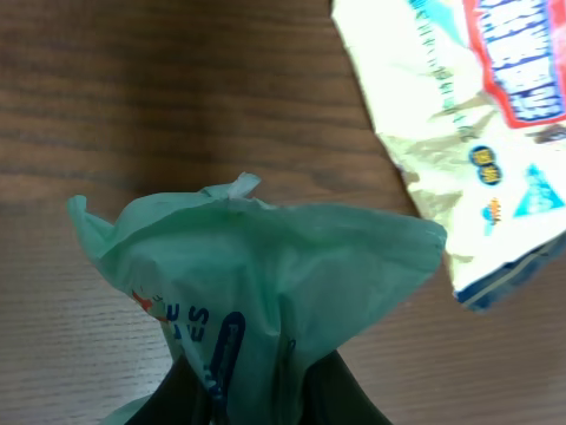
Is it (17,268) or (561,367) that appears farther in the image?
(561,367)

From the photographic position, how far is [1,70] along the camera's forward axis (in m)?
0.163

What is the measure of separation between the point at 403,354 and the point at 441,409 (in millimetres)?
47

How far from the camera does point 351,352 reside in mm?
226

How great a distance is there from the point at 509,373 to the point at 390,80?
203 mm

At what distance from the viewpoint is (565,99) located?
202 mm

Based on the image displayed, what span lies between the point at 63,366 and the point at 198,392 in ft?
0.508

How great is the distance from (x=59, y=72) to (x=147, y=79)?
0.040 meters

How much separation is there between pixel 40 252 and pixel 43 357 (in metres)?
0.052

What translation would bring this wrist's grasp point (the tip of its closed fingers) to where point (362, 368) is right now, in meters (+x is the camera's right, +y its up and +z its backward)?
(0.056, -0.058, -0.135)

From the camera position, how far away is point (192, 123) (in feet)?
0.622

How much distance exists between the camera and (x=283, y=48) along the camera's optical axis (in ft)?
0.656

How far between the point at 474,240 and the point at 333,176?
0.248ft

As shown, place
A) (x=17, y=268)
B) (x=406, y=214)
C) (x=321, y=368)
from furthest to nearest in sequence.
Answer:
(x=406, y=214) > (x=17, y=268) > (x=321, y=368)

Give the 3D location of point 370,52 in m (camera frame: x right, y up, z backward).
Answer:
(0.045, 0.083, -0.203)

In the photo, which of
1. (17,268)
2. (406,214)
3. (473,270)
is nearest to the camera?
(17,268)

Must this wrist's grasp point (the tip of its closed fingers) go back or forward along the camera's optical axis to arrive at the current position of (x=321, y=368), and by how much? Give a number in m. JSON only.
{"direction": "back", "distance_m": 0.025}

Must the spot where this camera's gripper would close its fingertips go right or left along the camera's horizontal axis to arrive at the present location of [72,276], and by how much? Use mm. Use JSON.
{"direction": "left", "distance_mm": 94}

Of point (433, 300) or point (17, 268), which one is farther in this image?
point (433, 300)

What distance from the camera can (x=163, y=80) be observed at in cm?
18.4

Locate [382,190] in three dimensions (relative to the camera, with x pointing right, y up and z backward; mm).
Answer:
(56, 12, -223)

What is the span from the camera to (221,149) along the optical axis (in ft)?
0.639

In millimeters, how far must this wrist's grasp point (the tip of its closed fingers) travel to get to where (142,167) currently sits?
122

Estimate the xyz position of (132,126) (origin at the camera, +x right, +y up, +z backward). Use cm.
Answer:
(-7.4, 4.2, -18.1)

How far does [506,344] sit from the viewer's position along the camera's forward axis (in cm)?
25.8

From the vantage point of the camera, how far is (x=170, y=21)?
0.182 metres

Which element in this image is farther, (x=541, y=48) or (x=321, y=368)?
(x=541, y=48)
